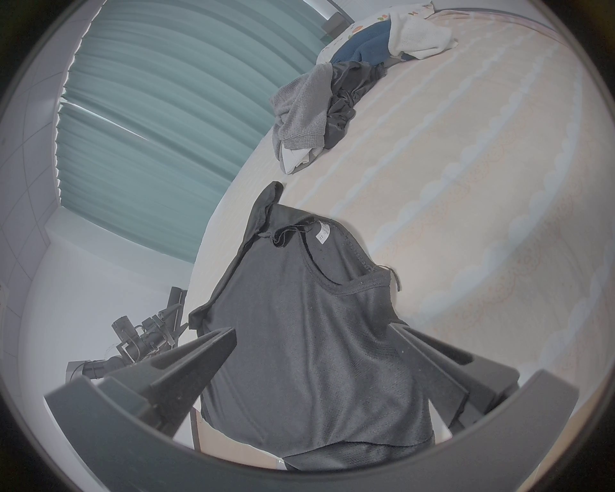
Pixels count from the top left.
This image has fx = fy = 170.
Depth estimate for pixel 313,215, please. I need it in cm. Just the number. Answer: 20.7
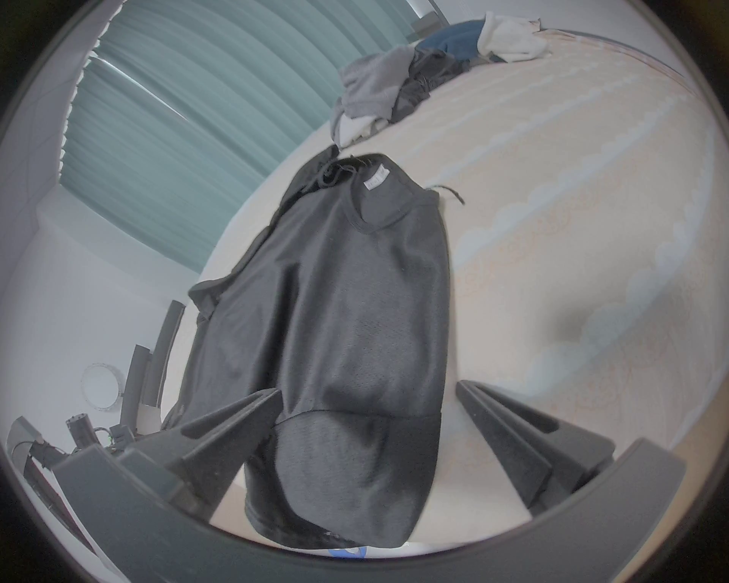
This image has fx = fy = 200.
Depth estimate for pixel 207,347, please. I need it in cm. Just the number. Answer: 31.4
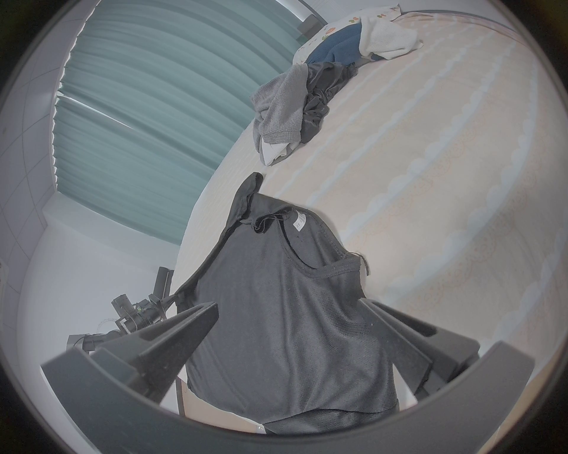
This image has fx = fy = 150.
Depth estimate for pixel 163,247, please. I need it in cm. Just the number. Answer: 216.9
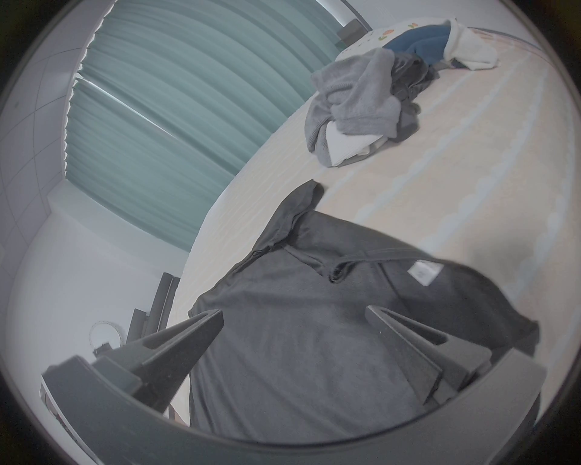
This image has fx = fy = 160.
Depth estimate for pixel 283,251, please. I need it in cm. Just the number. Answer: 24.2
